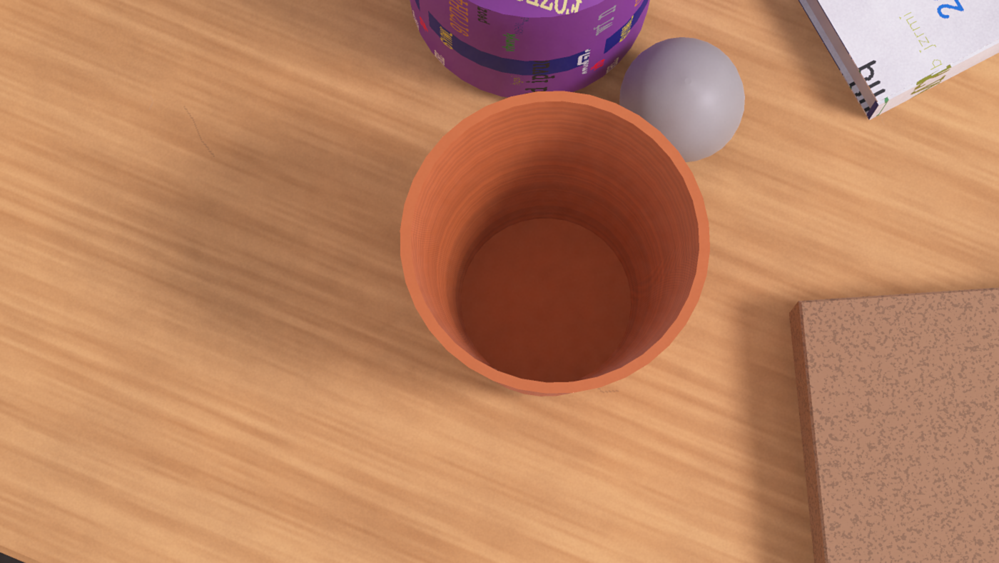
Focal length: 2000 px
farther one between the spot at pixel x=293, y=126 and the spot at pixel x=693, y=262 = the spot at pixel x=293, y=126
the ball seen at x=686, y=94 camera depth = 61.8 cm
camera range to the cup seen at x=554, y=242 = 64.4 cm
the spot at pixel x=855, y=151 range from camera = 65.5 cm
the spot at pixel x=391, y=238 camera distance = 64.8 cm
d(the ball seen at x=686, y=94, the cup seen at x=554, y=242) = 6.6 cm
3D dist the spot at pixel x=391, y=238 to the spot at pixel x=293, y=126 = 5.0 cm
